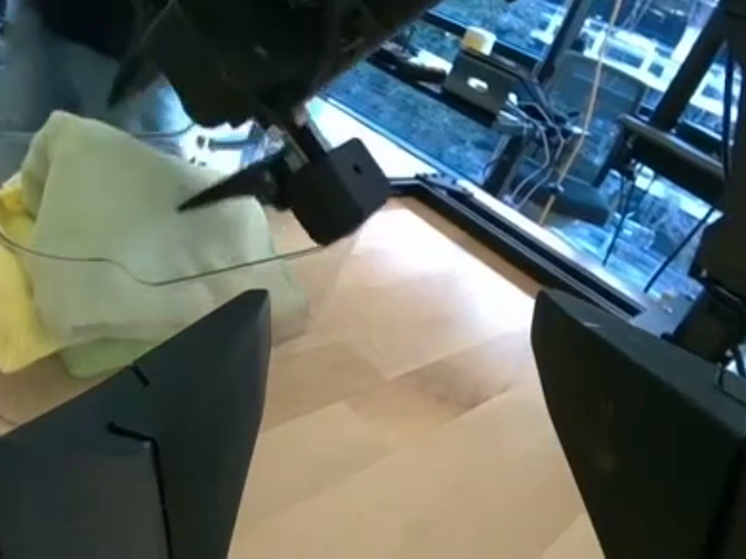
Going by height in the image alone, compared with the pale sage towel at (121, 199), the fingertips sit lower.
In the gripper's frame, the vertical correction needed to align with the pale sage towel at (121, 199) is 4.4 centimeters down.
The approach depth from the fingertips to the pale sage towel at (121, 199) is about 21.1 centimeters.
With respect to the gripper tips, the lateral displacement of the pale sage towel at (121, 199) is 12.9 centimeters left.
